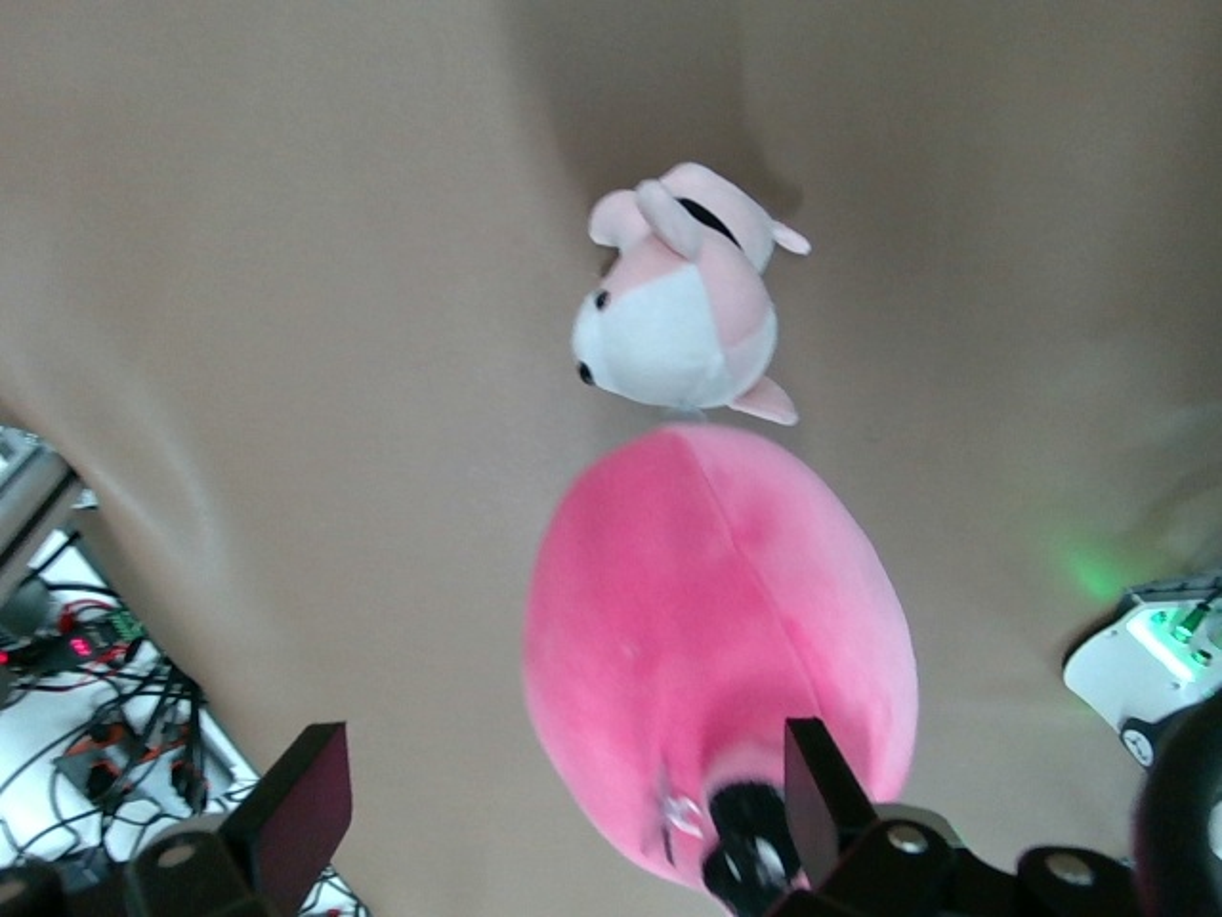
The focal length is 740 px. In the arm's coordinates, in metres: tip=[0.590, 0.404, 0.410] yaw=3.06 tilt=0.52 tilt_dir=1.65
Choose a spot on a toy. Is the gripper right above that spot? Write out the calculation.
Toy: at (716, 633)
Going straight down, the gripper lands at: (533, 195)
Gap right in the picture: about 0.042 m
Gap up in the picture: about -0.015 m
Picture right, in the arm's axes = (cos(yaw), sin(yaw)) = (cos(3.06), sin(3.06)) = (-0.997, 0.082)
Picture up, in the arm's axes = (-sin(yaw), cos(yaw)) = (-0.082, -0.997)
Move = gap right * picture right + gap up * picture up = 0.042 * (-0.997, 0.082) + (-0.015) * (-0.082, -0.997) = (-0.041, 0.018) m
New position = tip + move = (0.590, 0.404) + (-0.041, 0.018) = (0.549, 0.422) m
Distance to move = sqrt((-0.041)^2 + 0.018^2) = 0.045 m
Lined up (within 0.02 m)? 0.045 >= 0.02, so no
